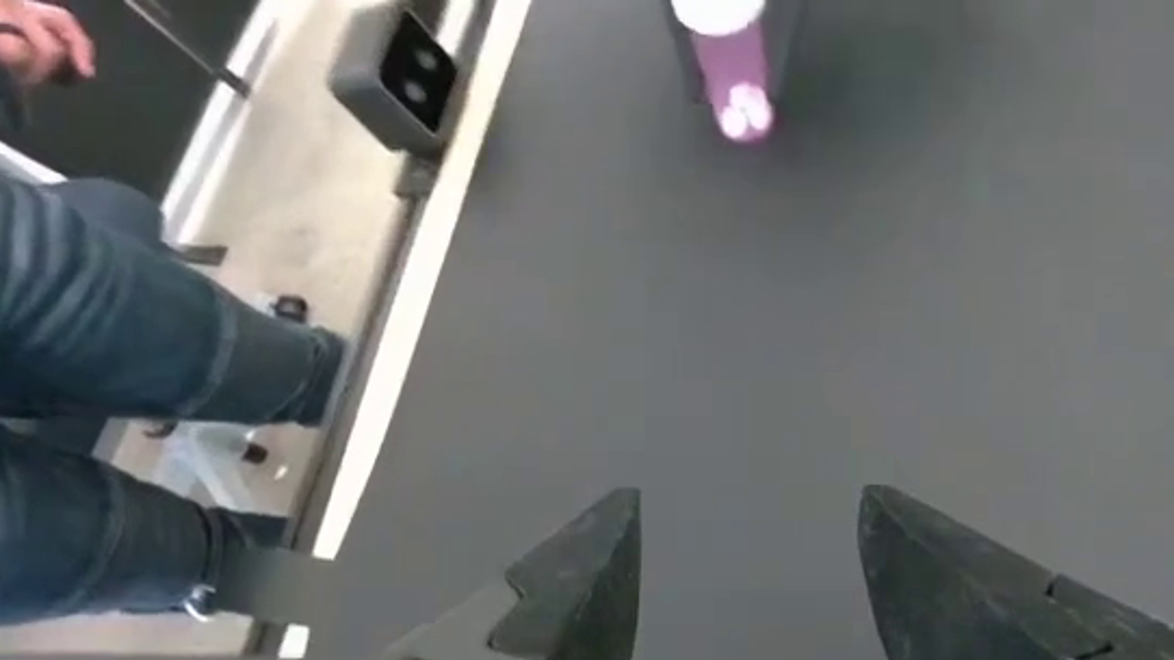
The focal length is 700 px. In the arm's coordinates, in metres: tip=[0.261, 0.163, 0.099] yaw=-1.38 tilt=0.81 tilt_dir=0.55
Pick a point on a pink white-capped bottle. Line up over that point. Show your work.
Pink white-capped bottle: pixel (728, 74)
Going straight down, the gripper lands at: (847, 594)
Offset right in the image ≈ -0.022 m
Offset up in the image ≈ 0.172 m
Image right, in the arm's axes = (cos(yaw), sin(yaw)) = (cos(-1.38), sin(-1.38)) = (0.190, -0.982)
Image up, in the arm's axes = (-sin(yaw), cos(yaw)) = (0.982, 0.190)
Move = offset right * image right + offset up * image up = -0.022 * (0.190, -0.982) + 0.172 * (0.982, 0.190) = (0.165, 0.054) m
Target = tip + move = (0.261, 0.163) + (0.165, 0.054) = (0.426, 0.217) m
Distance to move = sqrt(0.165^2 + 0.054^2) = 0.174 m
Lined up before the move (within 0.02 m)? 0.174 >= 0.02, so no
